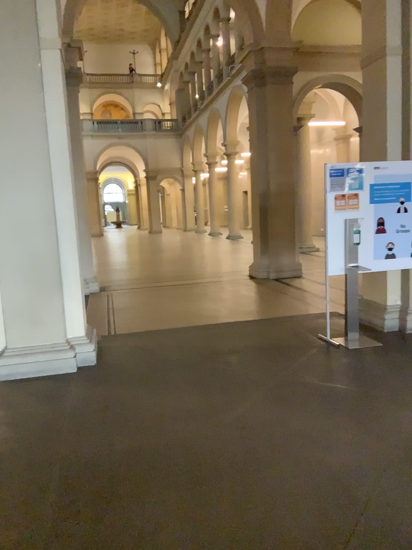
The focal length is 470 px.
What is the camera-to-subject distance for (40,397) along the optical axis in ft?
13.0

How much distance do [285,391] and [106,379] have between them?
162cm

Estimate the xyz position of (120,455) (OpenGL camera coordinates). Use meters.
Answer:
(-0.54, -1.13, -2.97)

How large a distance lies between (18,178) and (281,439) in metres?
3.29

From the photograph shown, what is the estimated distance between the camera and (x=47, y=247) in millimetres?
4545

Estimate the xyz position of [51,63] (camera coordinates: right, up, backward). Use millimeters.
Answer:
(-1439, 1968, -4361)

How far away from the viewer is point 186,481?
2.67 metres

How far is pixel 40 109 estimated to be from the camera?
14.4 feet

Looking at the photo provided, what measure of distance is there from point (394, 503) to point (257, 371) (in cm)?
204

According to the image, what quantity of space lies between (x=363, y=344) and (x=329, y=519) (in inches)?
111

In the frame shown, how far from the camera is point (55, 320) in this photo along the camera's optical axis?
467cm

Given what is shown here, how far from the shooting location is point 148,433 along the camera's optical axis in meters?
3.25

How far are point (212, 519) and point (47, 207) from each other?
3236 millimetres

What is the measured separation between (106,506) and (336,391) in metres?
2.06

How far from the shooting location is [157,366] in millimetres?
4618

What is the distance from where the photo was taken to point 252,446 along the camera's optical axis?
301 cm

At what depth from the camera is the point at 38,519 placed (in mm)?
2394

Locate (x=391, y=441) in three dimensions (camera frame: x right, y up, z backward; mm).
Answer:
(1165, -1044, -2962)
